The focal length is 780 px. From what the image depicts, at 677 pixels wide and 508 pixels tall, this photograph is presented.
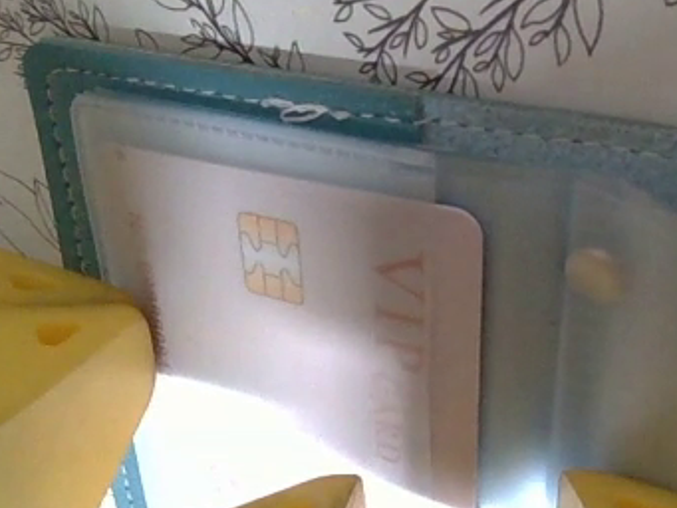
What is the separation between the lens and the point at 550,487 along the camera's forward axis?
0.091 meters

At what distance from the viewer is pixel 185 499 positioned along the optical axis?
0.131 m

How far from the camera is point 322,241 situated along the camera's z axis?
9.1 cm

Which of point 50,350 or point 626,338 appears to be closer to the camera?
point 626,338

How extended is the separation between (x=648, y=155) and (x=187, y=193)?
0.056 m

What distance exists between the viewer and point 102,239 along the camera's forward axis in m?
0.112

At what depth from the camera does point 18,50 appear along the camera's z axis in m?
0.113

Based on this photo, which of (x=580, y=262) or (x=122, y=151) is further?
(x=122, y=151)

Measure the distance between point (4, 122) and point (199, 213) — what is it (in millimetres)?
41

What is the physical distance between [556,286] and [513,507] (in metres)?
0.032

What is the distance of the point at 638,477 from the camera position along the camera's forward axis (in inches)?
3.29

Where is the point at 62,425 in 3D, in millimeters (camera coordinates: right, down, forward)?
(-31, 19, 94)

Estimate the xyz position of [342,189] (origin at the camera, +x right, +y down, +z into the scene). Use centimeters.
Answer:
(0.1, -0.7, 8.7)

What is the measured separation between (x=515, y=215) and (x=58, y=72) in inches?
2.60

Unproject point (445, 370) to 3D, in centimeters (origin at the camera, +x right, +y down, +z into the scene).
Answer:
(1.2, 1.3, 9.0)

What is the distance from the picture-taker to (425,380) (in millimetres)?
92

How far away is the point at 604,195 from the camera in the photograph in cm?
7.2

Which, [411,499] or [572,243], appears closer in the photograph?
[572,243]

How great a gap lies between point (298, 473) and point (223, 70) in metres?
0.056

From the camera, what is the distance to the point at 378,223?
8.6 cm

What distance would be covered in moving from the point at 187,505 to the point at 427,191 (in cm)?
7.6
